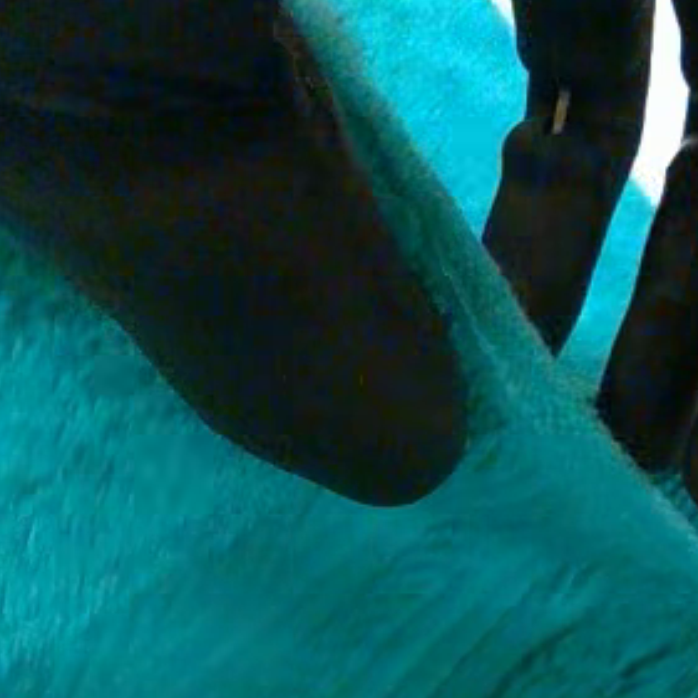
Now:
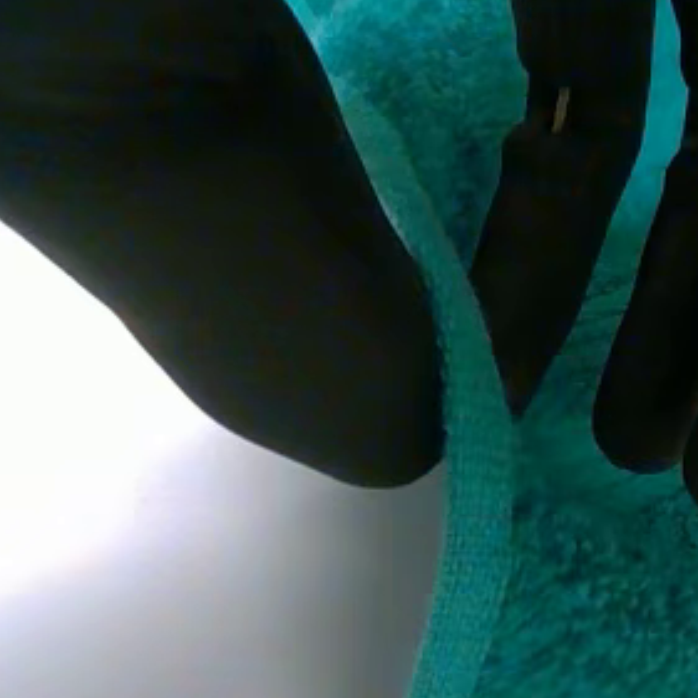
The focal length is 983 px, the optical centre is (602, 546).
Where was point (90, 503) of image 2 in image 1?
out of view
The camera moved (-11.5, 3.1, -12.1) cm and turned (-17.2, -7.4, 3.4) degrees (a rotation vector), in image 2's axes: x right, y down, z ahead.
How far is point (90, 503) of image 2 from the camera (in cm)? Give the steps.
In image 1: out of view, so can't triangulate
Estimated depth: about 15.0 cm
